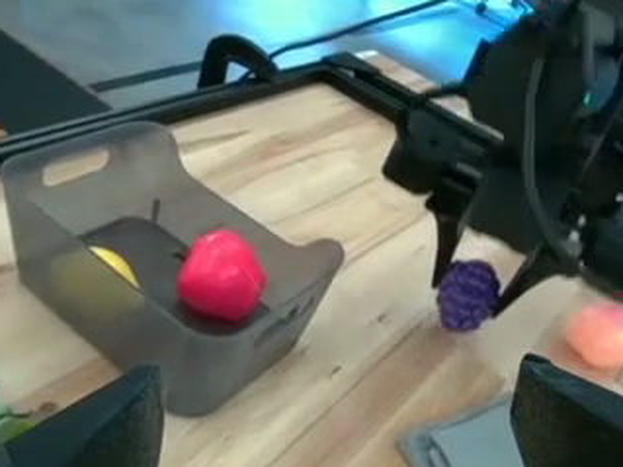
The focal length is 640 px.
Width-wise, the red toy fruit located at (223, 274) comes in at 5.6cm.
The camera is separated from the red toy fruit located at (223, 274) by 41.7cm.
